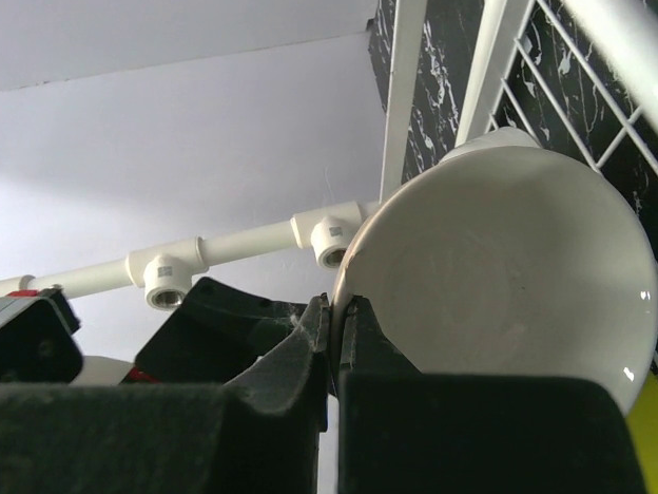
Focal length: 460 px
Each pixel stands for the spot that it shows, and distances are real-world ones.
Find the distance between the spot at (494, 343) and the spot at (535, 336).

1.6 centimeters

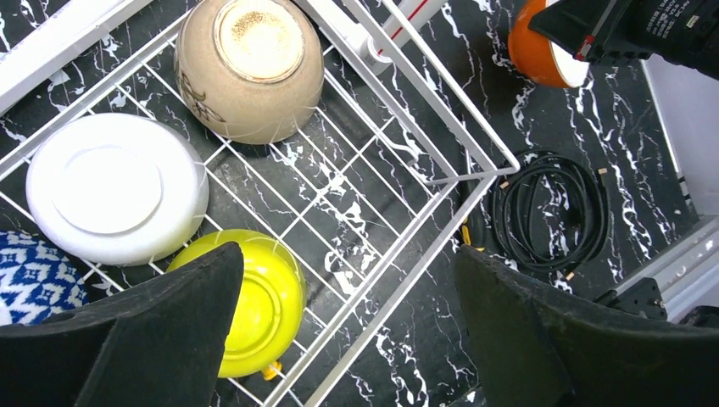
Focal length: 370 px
Find the distance between the spot at (241, 307) and the spot at (568, 342).

21.4 centimeters

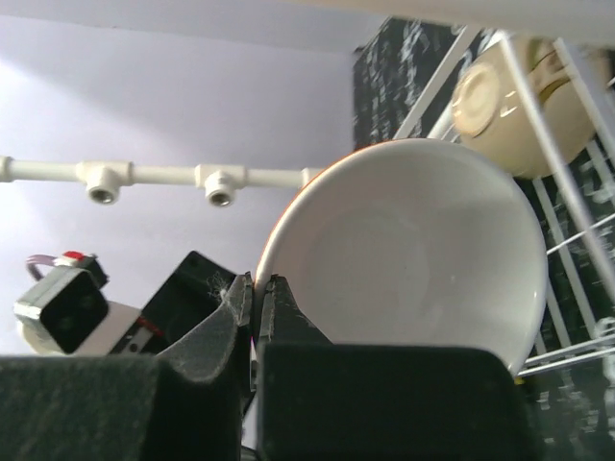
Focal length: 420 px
Find the distance between the spot at (340, 257) and the spot at (160, 213).

73.4 centimeters

